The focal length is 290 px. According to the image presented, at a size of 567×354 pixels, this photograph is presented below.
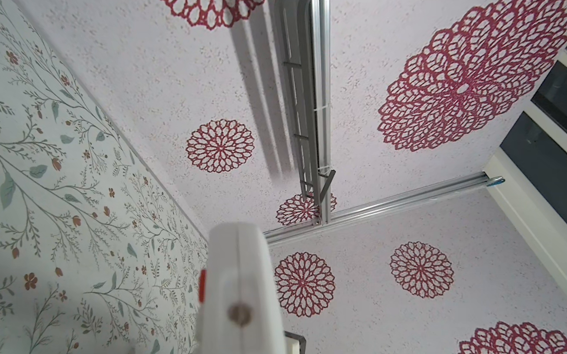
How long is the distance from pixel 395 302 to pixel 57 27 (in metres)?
1.026

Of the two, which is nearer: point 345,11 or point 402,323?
point 345,11

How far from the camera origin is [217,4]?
0.488 meters

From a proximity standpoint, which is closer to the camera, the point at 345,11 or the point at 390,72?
the point at 345,11

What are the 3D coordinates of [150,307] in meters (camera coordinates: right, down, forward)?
(-0.237, 0.218, 0.473)

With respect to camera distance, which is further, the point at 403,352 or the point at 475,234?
the point at 475,234

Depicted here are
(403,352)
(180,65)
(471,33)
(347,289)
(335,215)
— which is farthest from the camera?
(335,215)

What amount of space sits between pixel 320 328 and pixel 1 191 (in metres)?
0.871

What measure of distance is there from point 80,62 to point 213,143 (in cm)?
31.0

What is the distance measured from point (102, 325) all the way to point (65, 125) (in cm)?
27.0

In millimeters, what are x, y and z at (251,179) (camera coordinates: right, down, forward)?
(-99, 9, 835)

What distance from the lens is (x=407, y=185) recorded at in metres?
1.047

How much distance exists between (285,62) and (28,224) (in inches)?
15.86

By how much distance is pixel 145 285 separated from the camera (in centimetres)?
47.3

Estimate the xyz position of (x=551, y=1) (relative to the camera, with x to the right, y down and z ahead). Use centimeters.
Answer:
(48.3, -29.6, 66.2)

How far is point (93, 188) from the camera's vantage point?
40.9 centimetres

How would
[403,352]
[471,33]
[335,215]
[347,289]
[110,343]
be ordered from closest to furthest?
[110,343]
[471,33]
[403,352]
[347,289]
[335,215]

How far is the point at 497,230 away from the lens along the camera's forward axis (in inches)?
39.86

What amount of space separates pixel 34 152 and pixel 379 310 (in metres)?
0.932

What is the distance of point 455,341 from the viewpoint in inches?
33.62

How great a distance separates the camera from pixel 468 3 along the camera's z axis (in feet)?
2.021

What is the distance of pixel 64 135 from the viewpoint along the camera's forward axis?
377 mm

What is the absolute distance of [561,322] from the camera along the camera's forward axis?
0.859m
